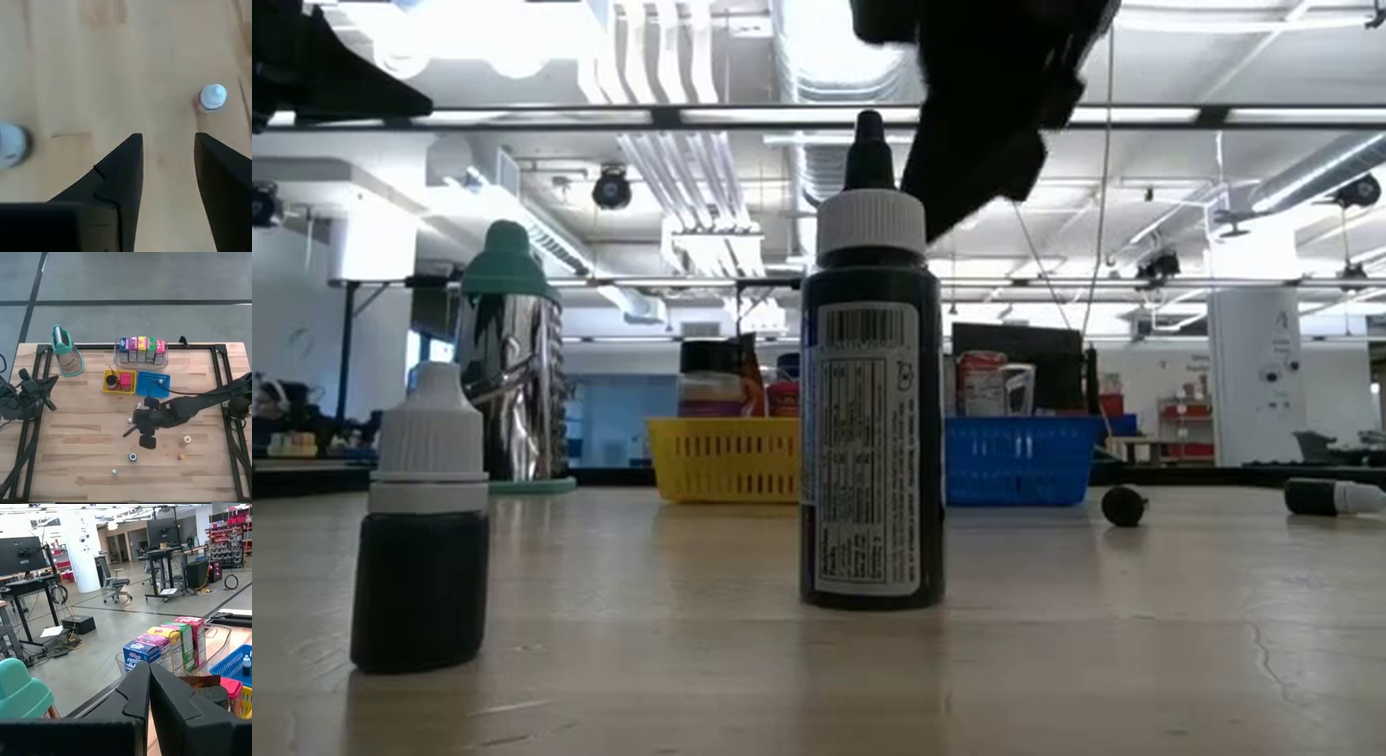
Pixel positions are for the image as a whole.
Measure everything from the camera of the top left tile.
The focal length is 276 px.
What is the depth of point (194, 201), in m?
0.220
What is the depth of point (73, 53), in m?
0.242
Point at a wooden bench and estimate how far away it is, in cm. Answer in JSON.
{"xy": [132, 34], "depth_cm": 24.5}
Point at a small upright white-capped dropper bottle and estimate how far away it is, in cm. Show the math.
Position in the image: (211, 98)
Opposite edges: (202, 90), (220, 107)
Size in the image = sqrt((220 - 202)**2 + (107 - 90)**2) = 25 px
Physical size ~ 1.9 cm
Distance = focal length * physical size / size in the image = 276 * 1.9 / 25 = 21.0 cm
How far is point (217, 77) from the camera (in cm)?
23.8
